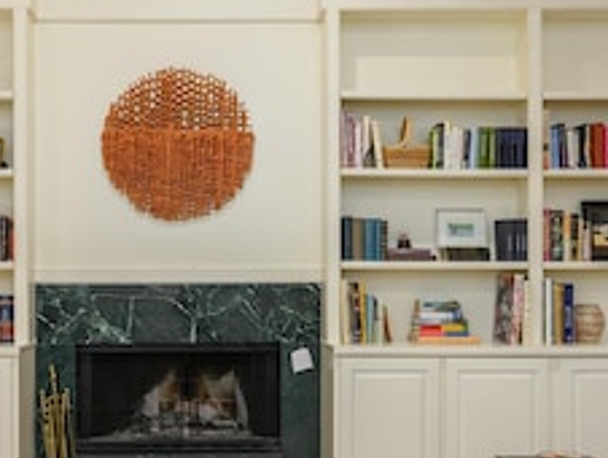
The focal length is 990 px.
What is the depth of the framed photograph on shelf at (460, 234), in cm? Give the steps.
Endpoints: (435, 234), (491, 234)
Physical size ≈ 27.5 cm
Size in the image = 491 − 435 = 56 px
Distance from the camera = focal length × physical size ÷ size in the image = 990 × 27.5 ÷ 56 = 486.2 cm
